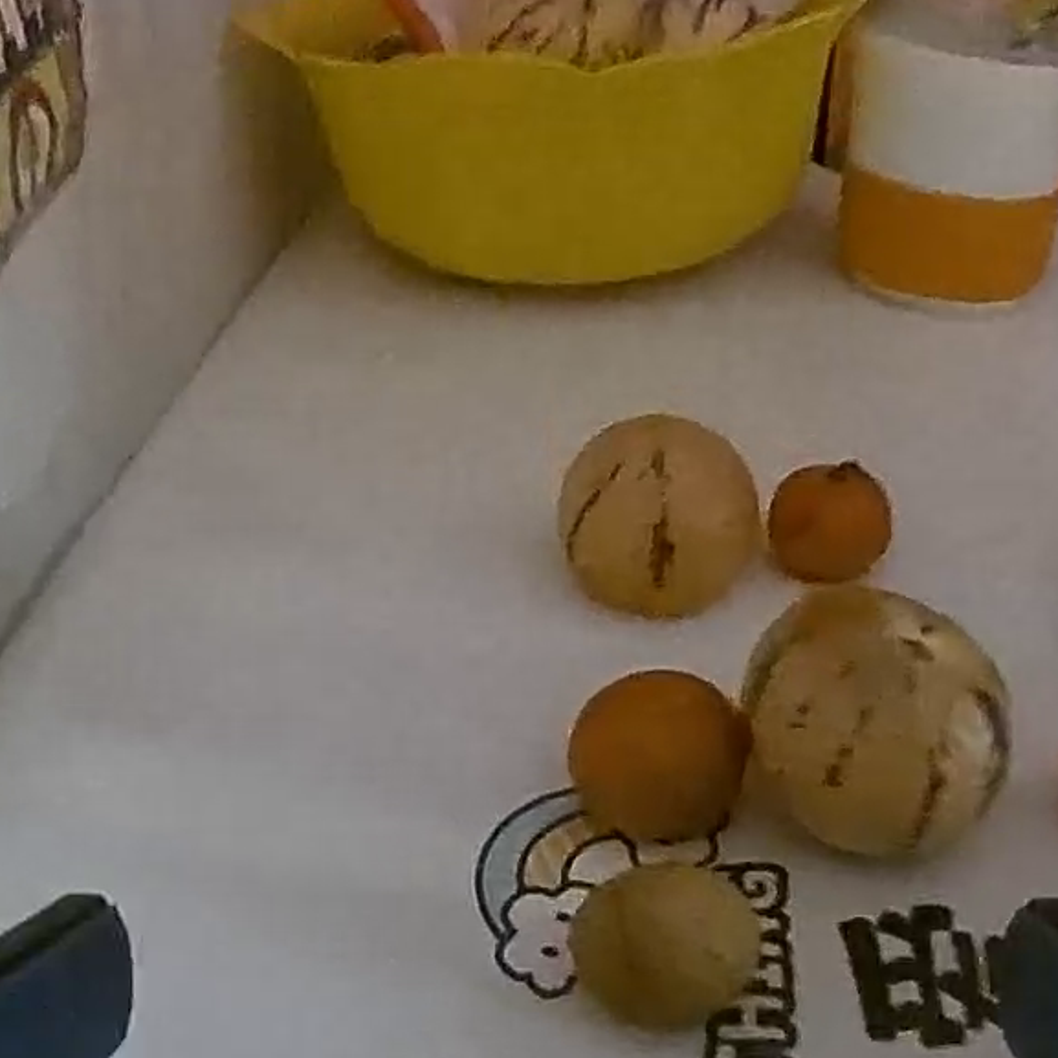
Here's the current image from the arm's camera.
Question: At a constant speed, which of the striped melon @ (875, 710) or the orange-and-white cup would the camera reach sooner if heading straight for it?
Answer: the striped melon

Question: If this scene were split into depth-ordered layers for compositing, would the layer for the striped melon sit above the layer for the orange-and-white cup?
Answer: yes

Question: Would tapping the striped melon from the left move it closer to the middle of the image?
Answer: no

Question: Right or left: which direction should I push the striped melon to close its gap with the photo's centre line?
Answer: left

